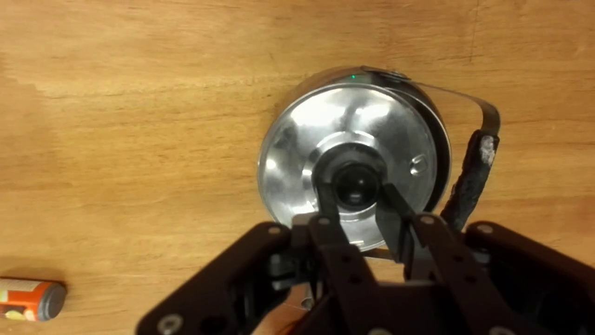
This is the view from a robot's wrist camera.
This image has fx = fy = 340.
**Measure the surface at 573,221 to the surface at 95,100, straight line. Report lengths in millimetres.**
404 millimetres

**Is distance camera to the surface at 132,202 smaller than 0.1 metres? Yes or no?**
no

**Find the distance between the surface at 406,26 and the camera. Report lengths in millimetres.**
Somewhere near 239 millimetres.

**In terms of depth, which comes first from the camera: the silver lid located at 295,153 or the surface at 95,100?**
The silver lid located at 295,153, it seems.

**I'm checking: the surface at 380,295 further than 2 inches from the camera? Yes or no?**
yes

